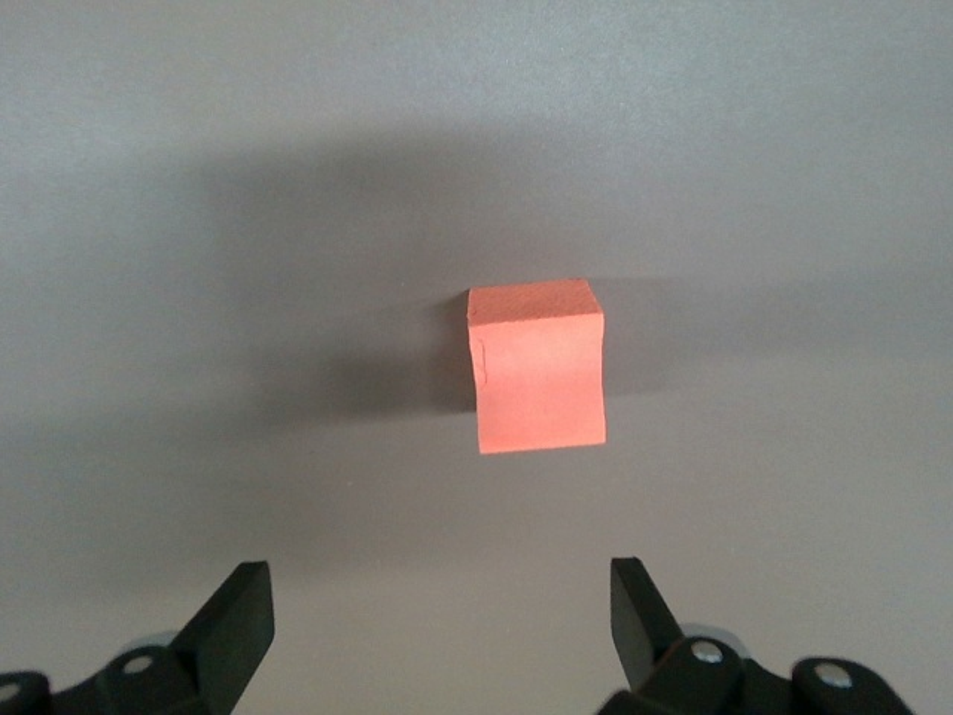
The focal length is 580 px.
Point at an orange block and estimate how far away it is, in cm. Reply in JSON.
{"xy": [538, 370], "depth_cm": 25.9}
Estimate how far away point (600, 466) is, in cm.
34.6
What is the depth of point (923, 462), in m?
0.342
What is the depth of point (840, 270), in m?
0.298
